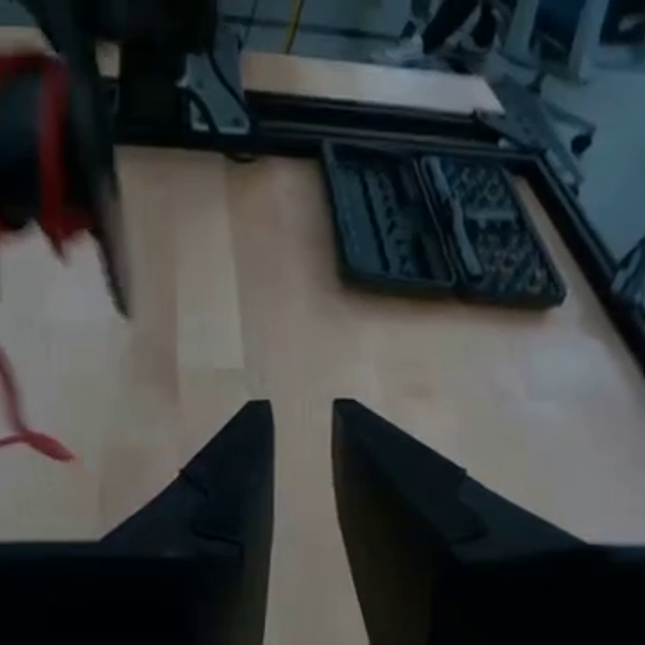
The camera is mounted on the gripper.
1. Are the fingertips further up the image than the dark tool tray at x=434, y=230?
No.
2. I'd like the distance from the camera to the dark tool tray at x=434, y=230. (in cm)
Approximately 46.6 centimetres.
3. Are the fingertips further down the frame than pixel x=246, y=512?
No.
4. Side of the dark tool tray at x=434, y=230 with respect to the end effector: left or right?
Right.
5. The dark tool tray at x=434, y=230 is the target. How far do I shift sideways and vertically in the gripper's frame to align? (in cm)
Right: 13.8 centimetres, down: 3.7 centimetres.
